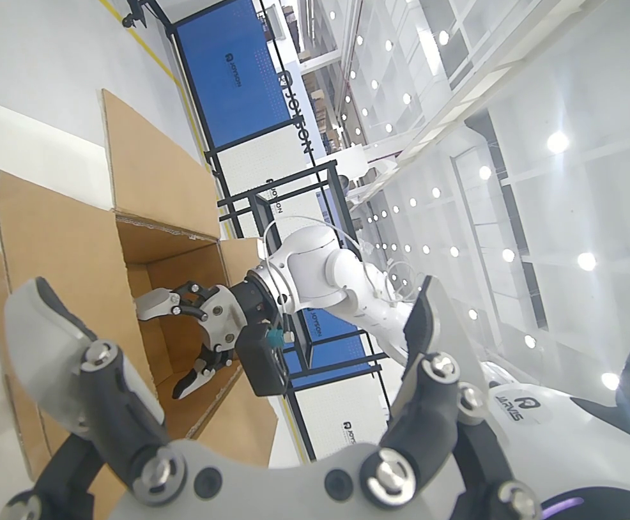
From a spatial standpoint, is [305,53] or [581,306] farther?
[305,53]

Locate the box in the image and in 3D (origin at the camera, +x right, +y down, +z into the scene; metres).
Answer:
(71, 243), at (-0.161, -0.011, 0.182)

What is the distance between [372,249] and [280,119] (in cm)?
405.3

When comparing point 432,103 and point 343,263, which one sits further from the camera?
point 432,103

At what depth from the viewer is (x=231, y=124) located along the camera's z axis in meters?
3.222

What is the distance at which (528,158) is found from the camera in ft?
14.338

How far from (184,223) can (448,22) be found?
539.3 cm

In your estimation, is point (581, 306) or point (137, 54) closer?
point (137, 54)

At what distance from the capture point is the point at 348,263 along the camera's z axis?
41.2 cm

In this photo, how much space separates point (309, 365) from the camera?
1314 mm

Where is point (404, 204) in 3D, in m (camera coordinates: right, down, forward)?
(1.833, -1.142, 6.628)

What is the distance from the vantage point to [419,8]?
4414 mm

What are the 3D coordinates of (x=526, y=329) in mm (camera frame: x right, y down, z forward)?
(3169, 1049, 4850)

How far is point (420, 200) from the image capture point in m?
6.283

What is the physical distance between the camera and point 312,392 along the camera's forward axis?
335.3 centimetres

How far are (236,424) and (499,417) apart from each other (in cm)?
39.7

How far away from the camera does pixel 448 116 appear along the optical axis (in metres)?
4.717

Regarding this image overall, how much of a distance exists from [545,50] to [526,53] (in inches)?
8.39
